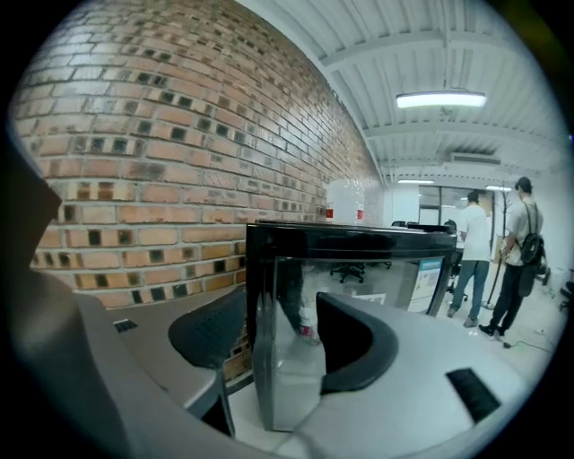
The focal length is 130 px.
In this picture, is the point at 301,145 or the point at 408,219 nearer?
the point at 301,145

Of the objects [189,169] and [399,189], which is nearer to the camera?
[189,169]

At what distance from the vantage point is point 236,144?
451mm

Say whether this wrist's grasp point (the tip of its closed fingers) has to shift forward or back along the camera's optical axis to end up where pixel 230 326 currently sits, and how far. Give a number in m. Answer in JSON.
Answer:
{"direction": "back", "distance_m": 0.031}

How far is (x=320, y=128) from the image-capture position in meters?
0.871

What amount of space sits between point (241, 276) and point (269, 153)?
0.545 meters

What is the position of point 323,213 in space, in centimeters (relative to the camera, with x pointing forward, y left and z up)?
(95.9, -28.6, 6.6)

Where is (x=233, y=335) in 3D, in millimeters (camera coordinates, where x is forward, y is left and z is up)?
(74, 35, -78)

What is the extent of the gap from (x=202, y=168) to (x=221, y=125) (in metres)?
0.178

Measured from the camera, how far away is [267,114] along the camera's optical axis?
0.532m

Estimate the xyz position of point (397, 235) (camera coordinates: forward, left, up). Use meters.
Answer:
(0.158, -0.161, -0.018)

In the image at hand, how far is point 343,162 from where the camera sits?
1227mm

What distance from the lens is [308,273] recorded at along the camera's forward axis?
17.4 centimetres

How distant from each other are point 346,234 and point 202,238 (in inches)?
16.69

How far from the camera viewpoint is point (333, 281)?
171mm

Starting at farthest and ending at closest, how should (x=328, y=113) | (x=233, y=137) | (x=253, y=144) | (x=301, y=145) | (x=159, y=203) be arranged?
(x=328, y=113)
(x=301, y=145)
(x=253, y=144)
(x=233, y=137)
(x=159, y=203)

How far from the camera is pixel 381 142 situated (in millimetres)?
2510

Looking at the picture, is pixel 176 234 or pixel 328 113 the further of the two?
pixel 328 113

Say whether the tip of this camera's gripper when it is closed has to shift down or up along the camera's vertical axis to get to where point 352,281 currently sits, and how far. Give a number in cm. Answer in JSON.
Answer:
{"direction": "down", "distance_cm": 2.7}

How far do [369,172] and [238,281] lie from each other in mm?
2761

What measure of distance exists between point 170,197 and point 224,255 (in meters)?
0.265

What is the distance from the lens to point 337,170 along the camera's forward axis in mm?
1110

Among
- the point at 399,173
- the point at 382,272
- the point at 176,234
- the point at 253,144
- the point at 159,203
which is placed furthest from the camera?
the point at 399,173

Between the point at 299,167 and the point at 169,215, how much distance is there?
64.9 cm

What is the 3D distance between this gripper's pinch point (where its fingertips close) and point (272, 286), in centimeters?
8.1

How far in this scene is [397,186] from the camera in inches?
163.32

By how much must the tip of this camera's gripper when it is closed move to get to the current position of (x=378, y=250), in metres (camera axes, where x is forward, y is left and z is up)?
(0.056, -0.138, 0.015)
